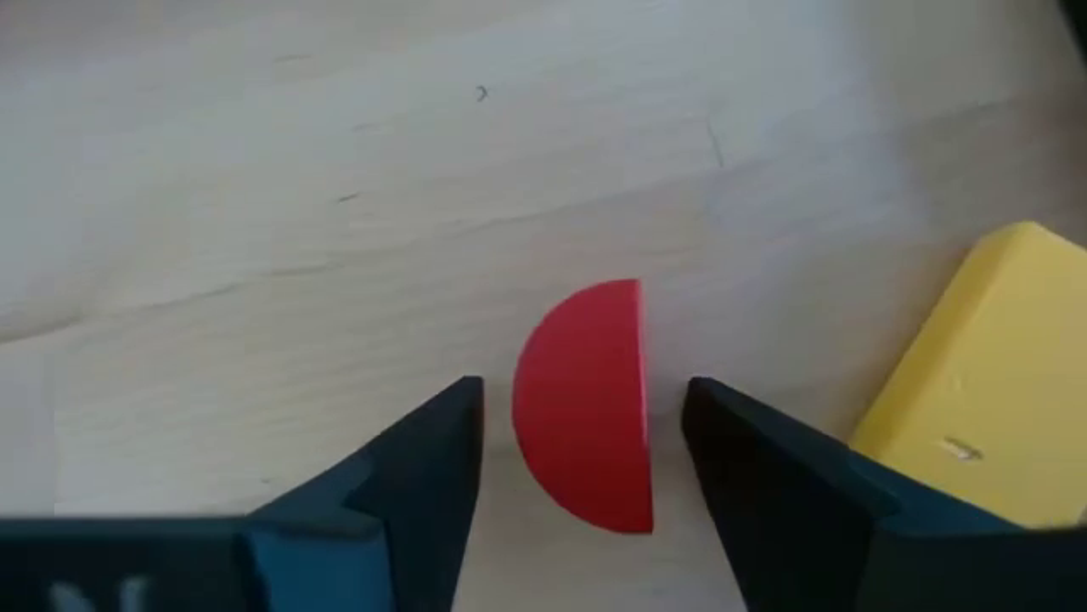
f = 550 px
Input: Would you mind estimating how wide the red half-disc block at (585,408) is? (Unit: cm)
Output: 2 centimetres
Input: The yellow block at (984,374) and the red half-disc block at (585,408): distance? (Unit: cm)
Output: 7 centimetres
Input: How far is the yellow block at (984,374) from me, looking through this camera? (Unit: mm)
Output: 88 millimetres
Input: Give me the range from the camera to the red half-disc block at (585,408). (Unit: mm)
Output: 86 millimetres
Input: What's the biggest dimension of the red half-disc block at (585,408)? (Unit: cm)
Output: 4 centimetres
